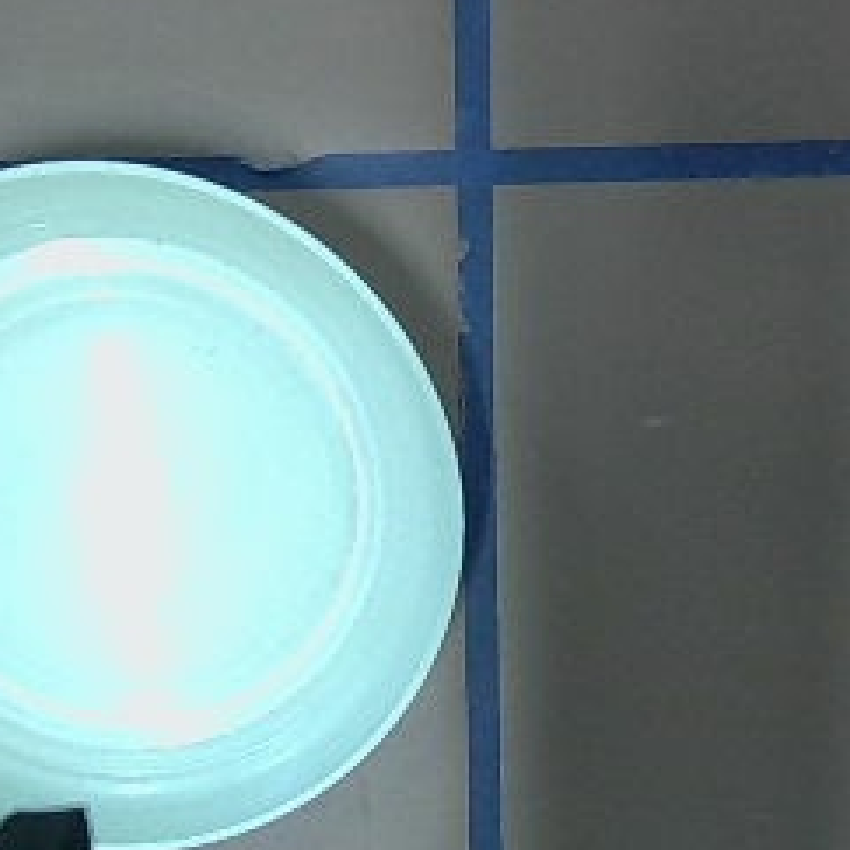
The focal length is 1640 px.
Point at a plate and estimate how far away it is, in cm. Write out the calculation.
Location: (106, 473)
Endpoints: (103, 166), (103, 848)
Size in the image = 848 − 166 = 682 px
Actual size ≈ 19.6 cm
Depth = focal length × actual size ÷ size in the image = 1640 × 19.6 ÷ 682 = 47.1 cm
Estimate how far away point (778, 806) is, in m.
0.495
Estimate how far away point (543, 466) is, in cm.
47.0
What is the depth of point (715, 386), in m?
0.465
